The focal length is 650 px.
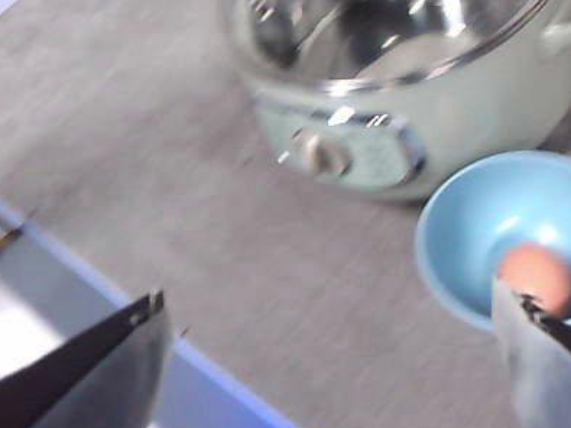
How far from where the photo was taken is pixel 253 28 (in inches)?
17.81

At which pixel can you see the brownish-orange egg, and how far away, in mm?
[538,278], 370 mm

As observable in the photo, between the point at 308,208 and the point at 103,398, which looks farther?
the point at 308,208

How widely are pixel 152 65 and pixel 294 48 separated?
0.774 feet

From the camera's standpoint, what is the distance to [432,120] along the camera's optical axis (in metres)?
0.38

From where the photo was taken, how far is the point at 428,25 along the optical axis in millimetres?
520

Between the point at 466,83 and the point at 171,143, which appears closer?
the point at 466,83

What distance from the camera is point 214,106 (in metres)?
0.61

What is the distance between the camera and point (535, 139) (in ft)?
1.39

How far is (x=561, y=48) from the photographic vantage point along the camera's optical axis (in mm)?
370

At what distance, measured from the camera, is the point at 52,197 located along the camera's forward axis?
0.62 metres

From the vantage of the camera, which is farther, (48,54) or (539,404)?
(48,54)

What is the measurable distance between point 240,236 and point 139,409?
1.308ft

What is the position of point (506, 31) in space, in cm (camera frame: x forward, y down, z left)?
(35.1, -10.2, -12.3)

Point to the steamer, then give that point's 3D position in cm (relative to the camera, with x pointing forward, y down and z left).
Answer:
(419, 26), at (52.2, -15.4, -11.0)

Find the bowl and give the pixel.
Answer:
(526,233)

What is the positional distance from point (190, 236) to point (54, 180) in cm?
17.5

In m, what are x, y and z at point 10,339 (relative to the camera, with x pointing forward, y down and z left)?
(0.554, 0.100, 0.220)

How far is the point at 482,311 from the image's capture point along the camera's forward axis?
392 millimetres

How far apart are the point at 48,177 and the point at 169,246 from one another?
0.571 ft
